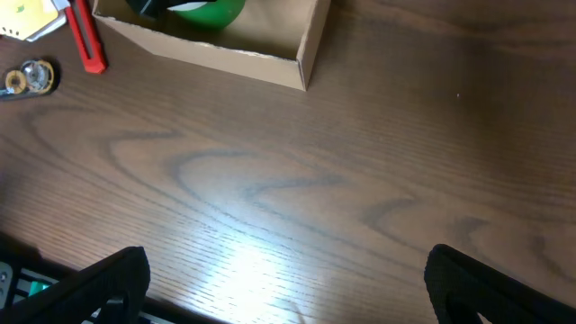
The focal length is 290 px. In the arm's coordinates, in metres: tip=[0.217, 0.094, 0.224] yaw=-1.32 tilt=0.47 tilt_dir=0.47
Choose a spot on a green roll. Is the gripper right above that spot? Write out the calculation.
Green roll: pixel (209, 14)
Where the gripper would land: (308, 199)
Error right in the image ≈ -0.103 m
Error up in the image ≈ 0.193 m
Image right, in the arm's axes = (cos(yaw), sin(yaw)) = (cos(-1.32), sin(-1.32)) = (0.248, -0.969)
Image up, in the arm's axes = (-sin(yaw), cos(yaw)) = (0.969, 0.248)
Move = error right × image right + error up × image up = -0.103 × (0.248, -0.969) + 0.193 × (0.969, 0.248) = (0.161, 0.148) m
Goal = tip + move = (0.217, 0.094) + (0.161, 0.148) = (0.378, 0.242) m
Distance to move = √(0.161² + 0.148²) = 0.219 m
Lined up (within 0.02 m)? 0.219 ≥ 0.02, so no
